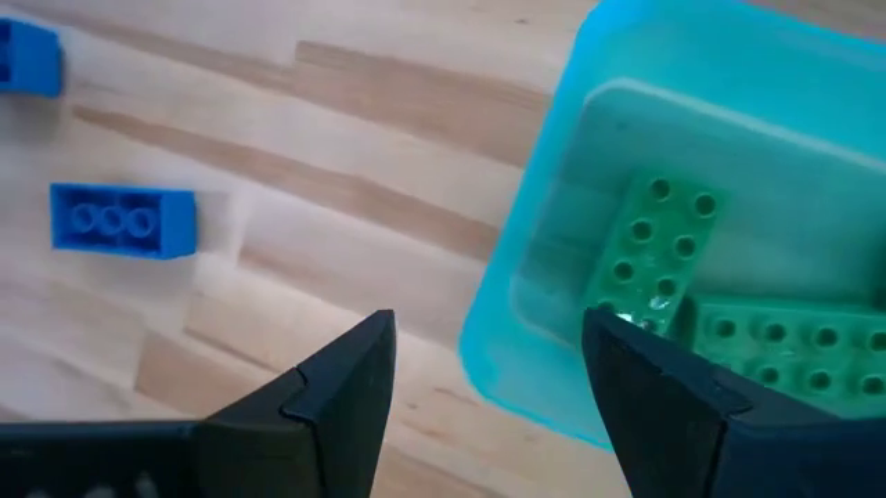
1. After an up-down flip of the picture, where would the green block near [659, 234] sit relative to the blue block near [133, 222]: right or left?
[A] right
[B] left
A
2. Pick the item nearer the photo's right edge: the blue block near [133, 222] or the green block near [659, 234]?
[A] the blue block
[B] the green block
B
